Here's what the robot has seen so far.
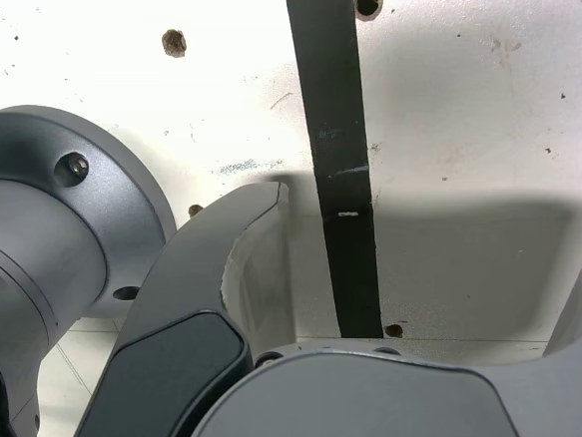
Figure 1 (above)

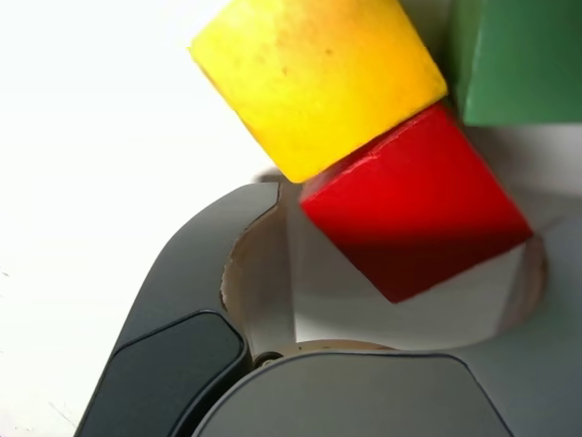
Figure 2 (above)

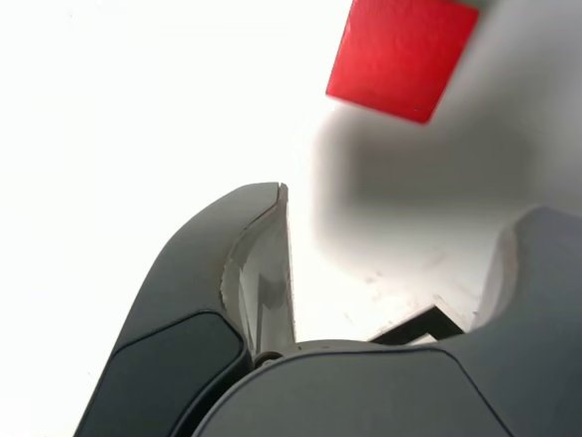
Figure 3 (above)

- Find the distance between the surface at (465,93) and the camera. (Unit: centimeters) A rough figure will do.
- Around 17 centimetres.
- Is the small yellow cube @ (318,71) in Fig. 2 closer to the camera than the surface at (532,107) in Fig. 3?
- Yes.
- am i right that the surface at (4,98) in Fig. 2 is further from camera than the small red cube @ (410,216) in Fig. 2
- Yes.
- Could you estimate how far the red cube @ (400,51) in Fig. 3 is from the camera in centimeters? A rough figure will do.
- Around 13 centimetres.
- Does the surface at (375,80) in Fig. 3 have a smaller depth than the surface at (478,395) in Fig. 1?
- No.
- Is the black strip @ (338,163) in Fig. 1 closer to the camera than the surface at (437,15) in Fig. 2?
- No.
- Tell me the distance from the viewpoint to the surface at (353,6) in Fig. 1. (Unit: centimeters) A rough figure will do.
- Around 12 centimetres.
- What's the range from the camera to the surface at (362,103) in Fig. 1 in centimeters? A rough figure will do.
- Around 13 centimetres.
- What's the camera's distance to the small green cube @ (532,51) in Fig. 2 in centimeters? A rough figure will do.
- Around 7 centimetres.
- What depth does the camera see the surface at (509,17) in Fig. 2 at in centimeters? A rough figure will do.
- Around 7 centimetres.
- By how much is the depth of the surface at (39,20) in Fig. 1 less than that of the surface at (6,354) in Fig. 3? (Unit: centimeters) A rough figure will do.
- 24 centimetres.
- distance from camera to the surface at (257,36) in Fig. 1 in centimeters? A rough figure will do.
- Around 13 centimetres.
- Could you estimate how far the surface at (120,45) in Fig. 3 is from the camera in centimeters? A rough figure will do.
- Around 19 centimetres.
